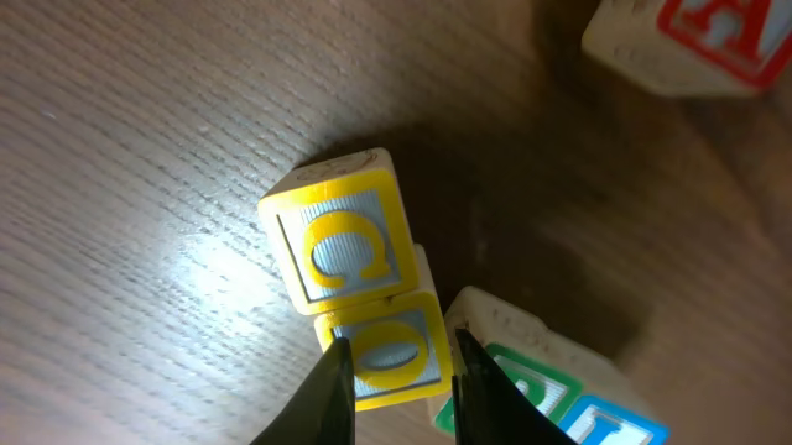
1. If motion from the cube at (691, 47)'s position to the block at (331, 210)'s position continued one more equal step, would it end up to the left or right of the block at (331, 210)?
Left.
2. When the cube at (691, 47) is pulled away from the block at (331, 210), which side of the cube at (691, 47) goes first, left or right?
Right.
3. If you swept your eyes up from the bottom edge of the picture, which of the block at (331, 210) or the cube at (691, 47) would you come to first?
The block.
